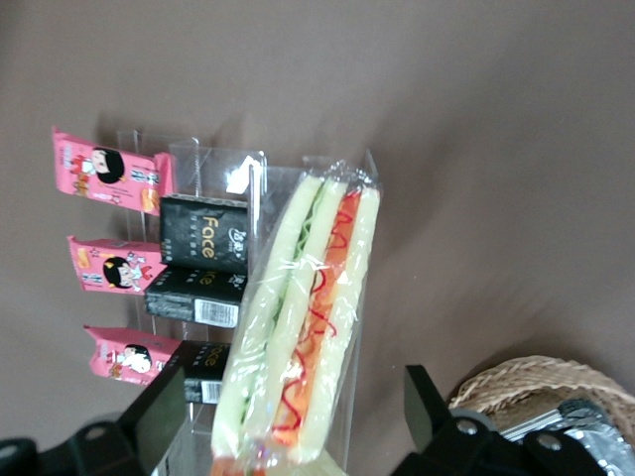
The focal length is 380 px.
Query: distance gripper fingertips→the black box at <204, 232>? In cm, please. Just the number.
Result: 15.9
Query: Do you know how far the fingertips are from the sandwich at <307, 327>? In cm, please. Just the number.
Result: 3.5
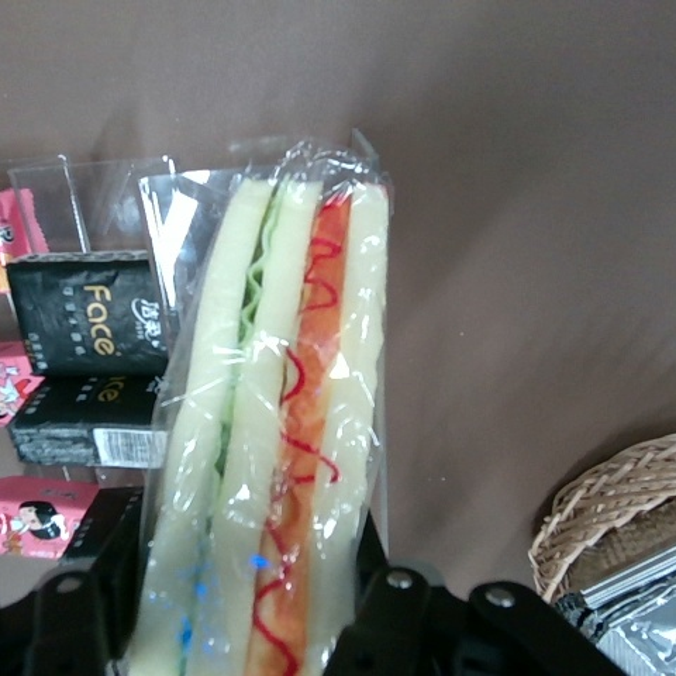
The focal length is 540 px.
Query: distance gripper fingertips→the sandwich at <282, 423>? In cm, please. Just the number.
Result: 3.6
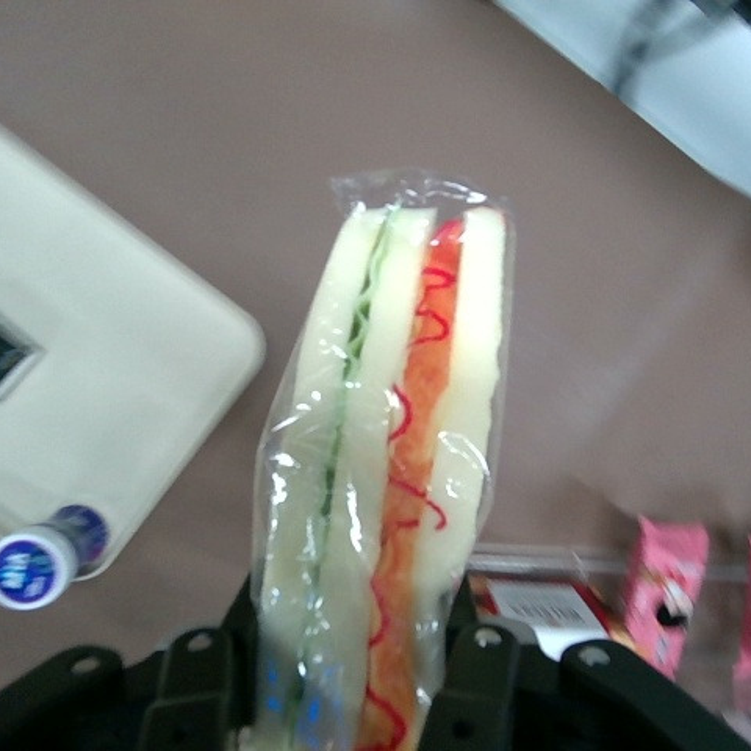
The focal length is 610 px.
Query: distance gripper fingertips→the sandwich at <385, 470>? In cm, please. Just the number.
Result: 3.7
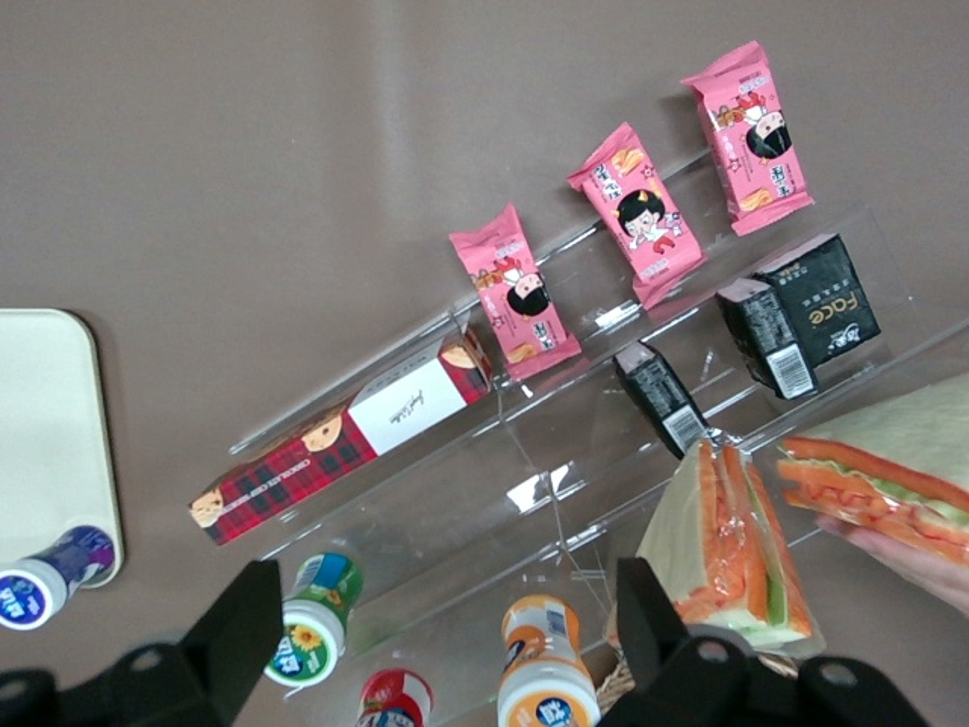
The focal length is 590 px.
Query: distance gripper fingertips→the plaid cookie box at <341, 443>? In cm, please. Just the number.
Result: 27.0
